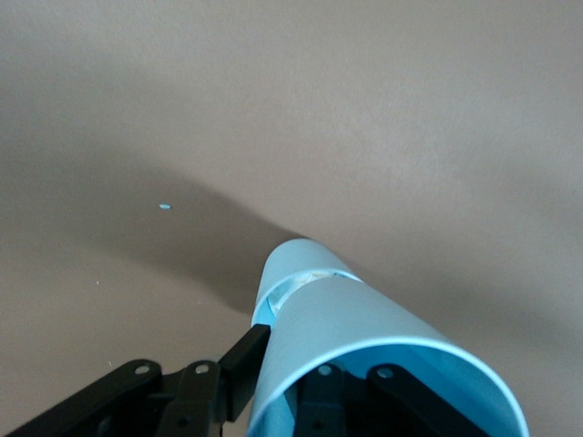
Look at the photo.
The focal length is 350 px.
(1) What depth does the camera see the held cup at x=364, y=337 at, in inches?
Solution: 4.1 inches
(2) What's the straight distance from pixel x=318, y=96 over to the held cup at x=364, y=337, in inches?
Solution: 7.3 inches
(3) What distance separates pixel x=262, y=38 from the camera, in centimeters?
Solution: 23.1 centimeters
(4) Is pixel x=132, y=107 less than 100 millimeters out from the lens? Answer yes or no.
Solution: no
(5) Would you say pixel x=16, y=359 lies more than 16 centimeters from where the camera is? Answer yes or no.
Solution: yes
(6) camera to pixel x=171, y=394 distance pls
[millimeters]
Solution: 107 millimeters
